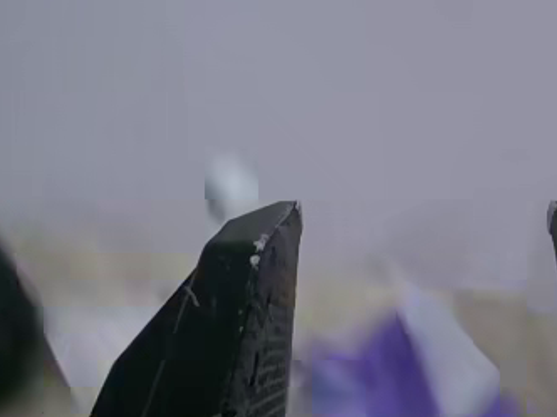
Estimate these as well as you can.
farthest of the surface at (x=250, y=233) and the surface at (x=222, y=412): The surface at (x=250, y=233)
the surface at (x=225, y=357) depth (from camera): 7 centimeters
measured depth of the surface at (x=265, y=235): 8 centimeters
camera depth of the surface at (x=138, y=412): 7 centimeters
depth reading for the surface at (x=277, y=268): 9 centimeters
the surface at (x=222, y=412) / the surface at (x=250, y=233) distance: 3 centimeters
